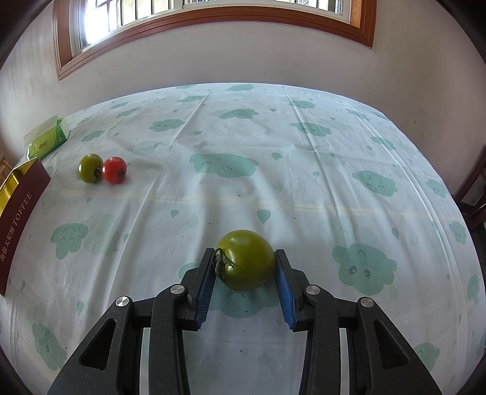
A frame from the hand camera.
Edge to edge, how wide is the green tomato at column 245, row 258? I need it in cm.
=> Approximately 3.4 cm.
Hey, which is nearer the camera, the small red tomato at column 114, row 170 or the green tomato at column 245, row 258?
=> The green tomato.
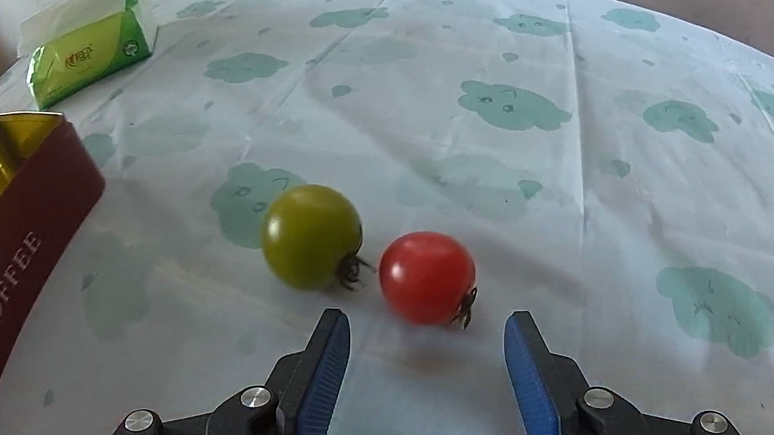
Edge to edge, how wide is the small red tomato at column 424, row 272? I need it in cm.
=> Approximately 3.1 cm.
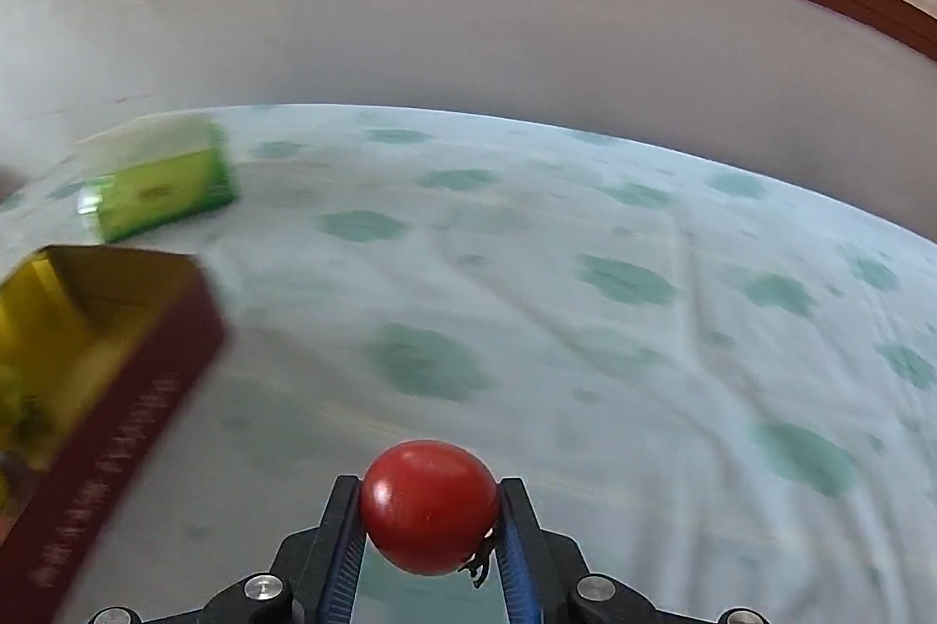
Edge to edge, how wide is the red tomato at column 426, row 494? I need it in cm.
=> Approximately 2.9 cm.
